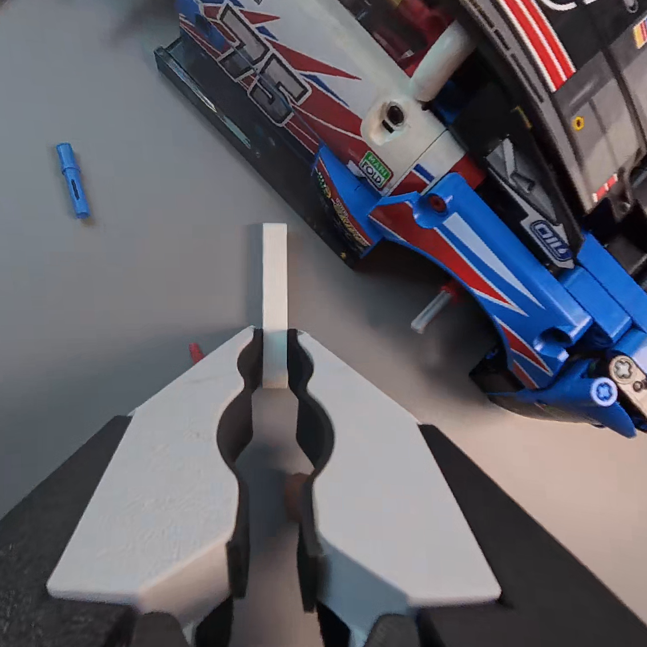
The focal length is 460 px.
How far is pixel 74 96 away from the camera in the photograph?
0.513 feet

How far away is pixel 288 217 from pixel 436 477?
0.111 metres

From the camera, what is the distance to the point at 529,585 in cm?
6.4

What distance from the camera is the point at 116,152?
0.512 feet

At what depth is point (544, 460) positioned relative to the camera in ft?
0.557

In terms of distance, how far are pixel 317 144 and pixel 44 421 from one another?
0.401 feet

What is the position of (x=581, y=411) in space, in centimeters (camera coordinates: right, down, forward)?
(7.0, 2.6, 13.2)

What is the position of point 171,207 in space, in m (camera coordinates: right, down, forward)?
(-0.052, -0.038, 0.157)

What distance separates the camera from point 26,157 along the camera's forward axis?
149mm

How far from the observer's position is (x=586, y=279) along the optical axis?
13.0 cm

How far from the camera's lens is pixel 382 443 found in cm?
8.9

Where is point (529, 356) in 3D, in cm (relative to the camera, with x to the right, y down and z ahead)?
(5.7, 1.1, 13.4)

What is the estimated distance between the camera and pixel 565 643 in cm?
5.7

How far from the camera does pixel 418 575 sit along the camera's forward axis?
64 mm
